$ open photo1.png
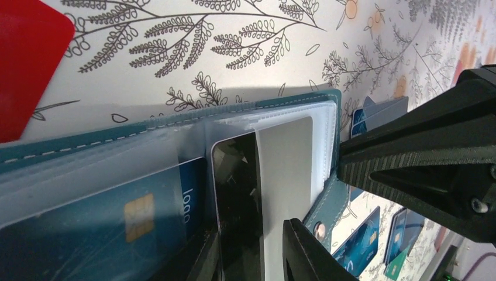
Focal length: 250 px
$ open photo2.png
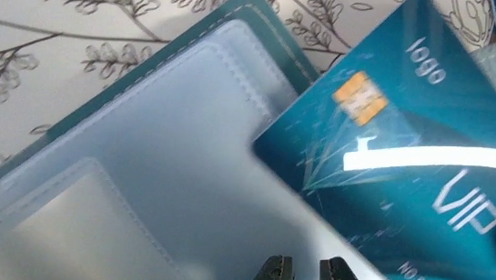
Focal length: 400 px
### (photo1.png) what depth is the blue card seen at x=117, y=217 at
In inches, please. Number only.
2.6

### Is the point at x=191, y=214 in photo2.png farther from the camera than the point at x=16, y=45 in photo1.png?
yes

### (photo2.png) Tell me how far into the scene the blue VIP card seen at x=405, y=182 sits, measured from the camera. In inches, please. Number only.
3.7

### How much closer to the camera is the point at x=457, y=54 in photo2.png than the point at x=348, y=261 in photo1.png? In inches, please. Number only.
4.2

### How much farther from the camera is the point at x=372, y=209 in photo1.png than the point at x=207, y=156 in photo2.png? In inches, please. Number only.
4.1

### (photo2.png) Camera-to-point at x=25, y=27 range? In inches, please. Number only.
3.6

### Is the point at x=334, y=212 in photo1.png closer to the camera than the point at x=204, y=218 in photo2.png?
no

